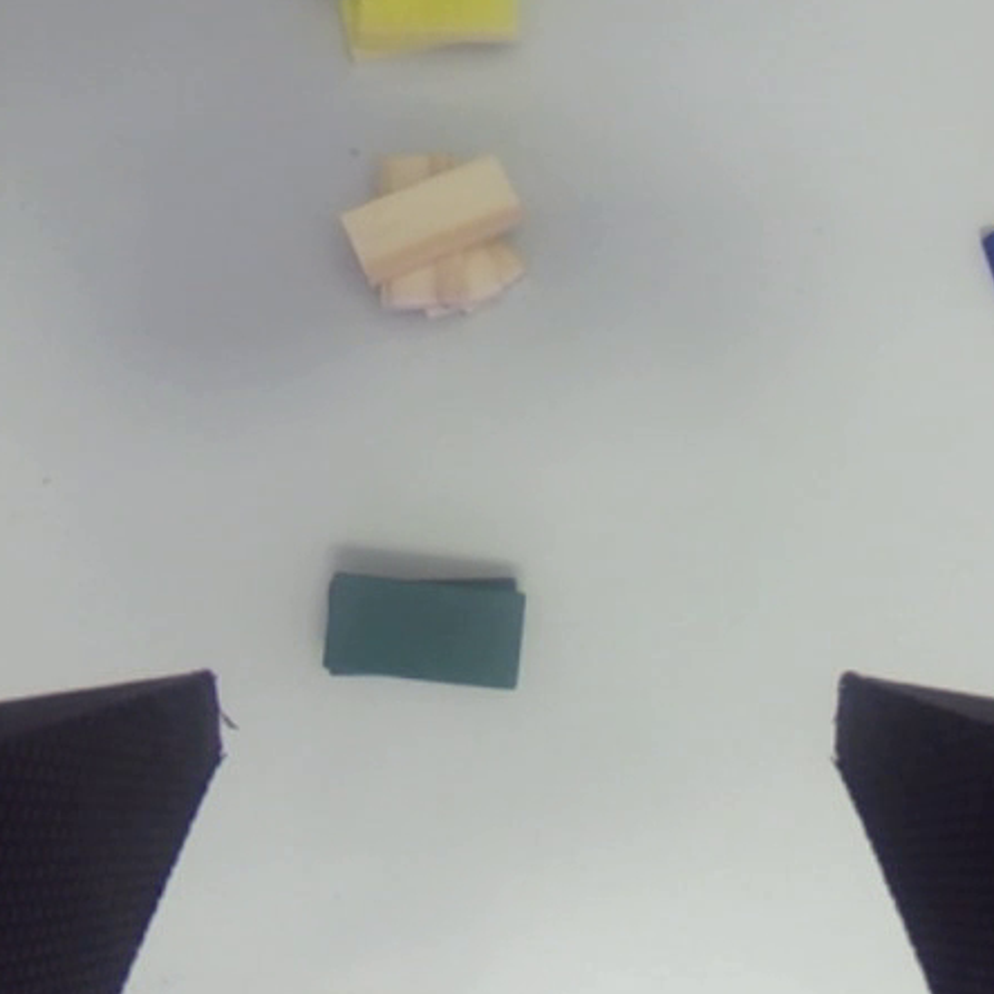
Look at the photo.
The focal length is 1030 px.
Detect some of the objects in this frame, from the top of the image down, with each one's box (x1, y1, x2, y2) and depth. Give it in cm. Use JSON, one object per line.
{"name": "light wooden block", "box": [340, 157, 522, 287], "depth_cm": 23.4}
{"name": "dark green block", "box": [325, 573, 526, 690], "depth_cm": 21.6}

